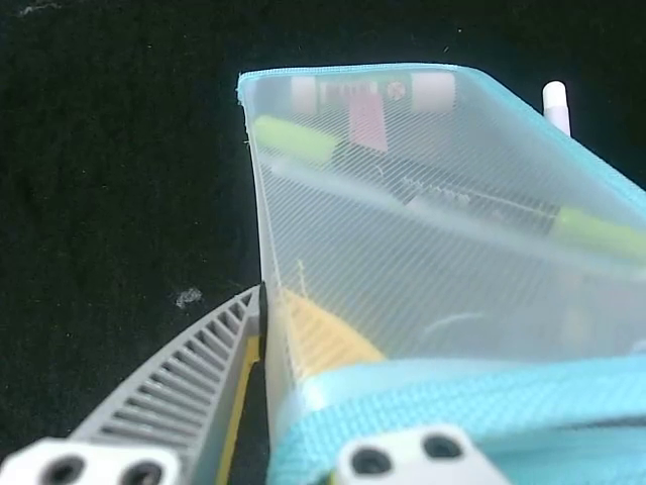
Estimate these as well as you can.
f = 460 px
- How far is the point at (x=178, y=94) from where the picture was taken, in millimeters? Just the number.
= 238
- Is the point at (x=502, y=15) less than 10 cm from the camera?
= no
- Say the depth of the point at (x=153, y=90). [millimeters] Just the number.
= 238
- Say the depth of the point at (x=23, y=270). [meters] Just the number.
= 0.232
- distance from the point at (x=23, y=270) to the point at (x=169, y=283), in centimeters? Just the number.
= 7.3
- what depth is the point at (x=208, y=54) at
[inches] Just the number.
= 9.4
